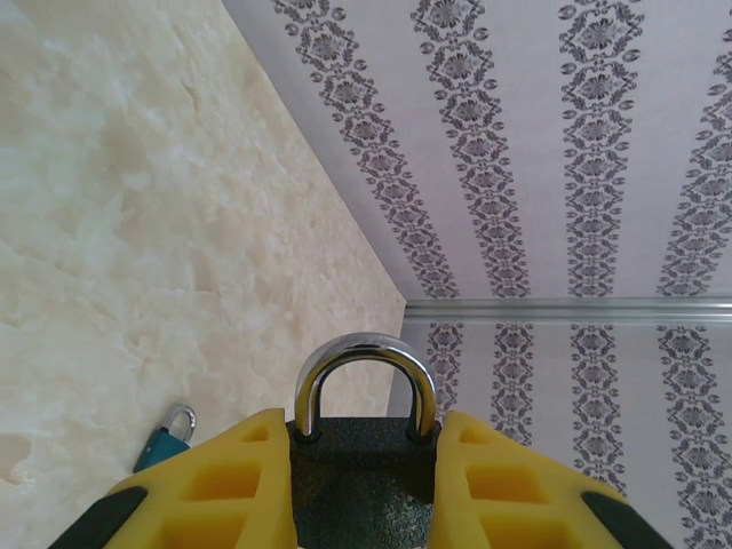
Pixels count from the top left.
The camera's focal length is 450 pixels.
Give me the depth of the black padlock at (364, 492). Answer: 8.7 cm
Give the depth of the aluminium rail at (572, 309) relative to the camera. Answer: 82.5 cm
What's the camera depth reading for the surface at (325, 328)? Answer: 61.1 cm
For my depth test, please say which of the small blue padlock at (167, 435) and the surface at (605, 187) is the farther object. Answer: The surface at (605, 187)
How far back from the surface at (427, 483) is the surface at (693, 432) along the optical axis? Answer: 58.3 cm
